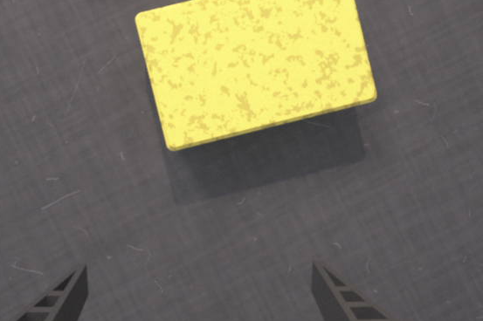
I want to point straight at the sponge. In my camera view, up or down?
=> up
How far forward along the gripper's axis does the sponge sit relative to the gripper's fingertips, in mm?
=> around 44mm
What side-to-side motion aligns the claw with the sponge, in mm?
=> 29mm right
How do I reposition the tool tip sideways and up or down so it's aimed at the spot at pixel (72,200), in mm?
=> 76mm left, 8mm up
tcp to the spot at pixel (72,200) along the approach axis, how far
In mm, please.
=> around 63mm
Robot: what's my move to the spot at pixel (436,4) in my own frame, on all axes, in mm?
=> 142mm right, 122mm up, 83mm forward
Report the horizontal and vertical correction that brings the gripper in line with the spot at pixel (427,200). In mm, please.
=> 138mm right, 6mm up
